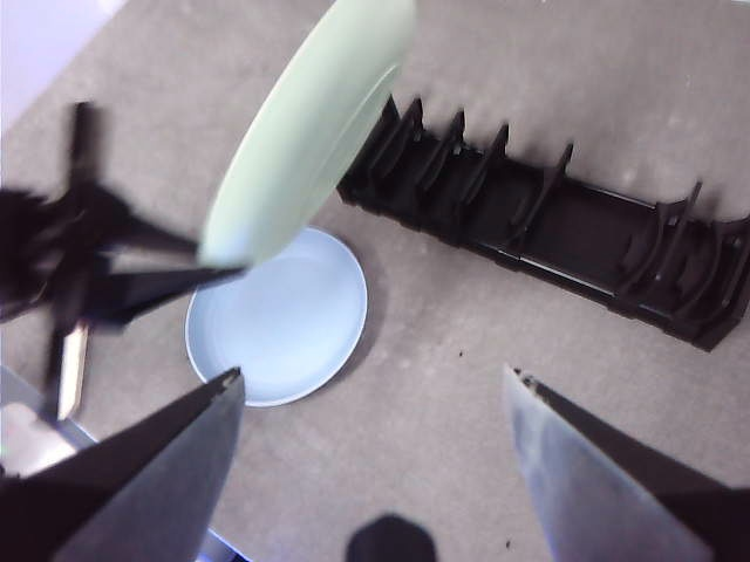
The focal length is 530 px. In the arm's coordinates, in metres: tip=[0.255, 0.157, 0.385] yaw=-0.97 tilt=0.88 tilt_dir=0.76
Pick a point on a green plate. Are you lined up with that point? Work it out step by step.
Green plate: pixel (311, 130)
Going straight down, the gripper lands at: (461, 513)
Offset right in the picture ≈ -0.059 m
Offset up in the picture ≈ 0.177 m
Picture right, in the arm's axes = (cos(yaw), sin(yaw)) = (cos(-0.97), sin(-0.97)) = (0.565, -0.825)
Picture up, in the arm's axes = (-sin(yaw), cos(yaw)) = (0.825, 0.565)
Move = offset right × picture right + offset up × picture up = -0.059 × (0.565, -0.825) + 0.177 × (0.825, 0.565) = (0.113, 0.149) m
Target = tip + move = (0.255, 0.157) + (0.113, 0.149) = (0.368, 0.306) m
Length of the move = √(0.113² + 0.149²) = 0.187 m
Lined up (within 0.02 m)? 0.187 ≥ 0.02, so no
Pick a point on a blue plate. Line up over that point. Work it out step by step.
Blue plate: pixel (283, 322)
Going straight down, the gripper lands at: (461, 513)
Offset right in the picture ≈ -0.179 m
Offset up in the picture ≈ 0.188 m
Picture right, in the arm's axes = (cos(yaw), sin(yaw)) = (cos(-0.97), sin(-0.97)) = (0.565, -0.825)
Picture up, in the arm's axes = (-sin(yaw), cos(yaw)) = (0.825, 0.565)
Move = offset right × picture right + offset up × picture up = -0.179 × (0.565, -0.825) + 0.188 × (0.825, 0.565) = (0.054, 0.254) m
Target = tip + move = (0.255, 0.157) + (0.054, 0.254) = (0.309, 0.411) m
Length of the move = √(0.054² + 0.254²) = 0.260 m
Lined up before the move (within 0.02 m)? 0.260 ≥ 0.02, so no
